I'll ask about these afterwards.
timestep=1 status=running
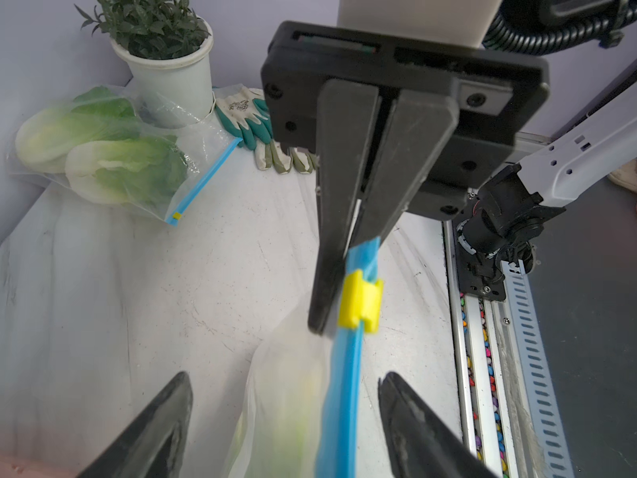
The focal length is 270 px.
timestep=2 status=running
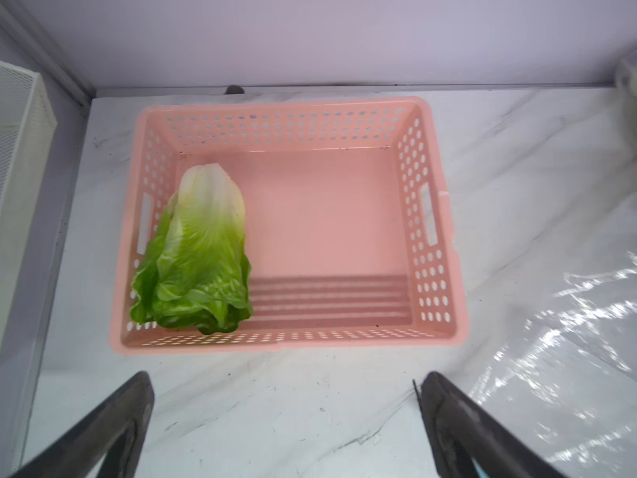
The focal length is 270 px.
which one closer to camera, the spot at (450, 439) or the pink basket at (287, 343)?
The spot at (450, 439), I think.
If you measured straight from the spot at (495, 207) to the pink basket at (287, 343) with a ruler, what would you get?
About 13.1in apart.
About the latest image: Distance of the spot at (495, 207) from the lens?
The camera is 15.4in from the spot at (495, 207).
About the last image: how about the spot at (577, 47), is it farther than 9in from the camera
Yes
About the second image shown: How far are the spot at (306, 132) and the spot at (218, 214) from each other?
Close to 6.5in.
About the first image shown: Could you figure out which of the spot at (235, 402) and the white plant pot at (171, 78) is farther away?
Probably the white plant pot at (171, 78).
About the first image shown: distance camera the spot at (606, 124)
The depth is 12.5in.
